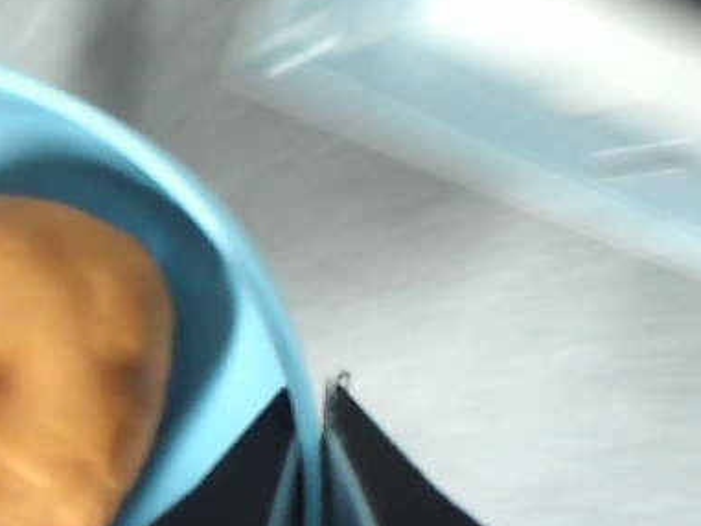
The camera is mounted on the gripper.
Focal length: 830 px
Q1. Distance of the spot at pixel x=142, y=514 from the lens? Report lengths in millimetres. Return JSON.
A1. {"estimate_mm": 153}

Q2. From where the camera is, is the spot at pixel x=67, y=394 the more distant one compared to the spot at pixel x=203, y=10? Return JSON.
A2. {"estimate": false}

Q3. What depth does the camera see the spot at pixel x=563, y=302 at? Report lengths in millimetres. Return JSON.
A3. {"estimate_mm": 220}

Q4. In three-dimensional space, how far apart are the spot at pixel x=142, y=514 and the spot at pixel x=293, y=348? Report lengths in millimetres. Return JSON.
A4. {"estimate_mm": 61}

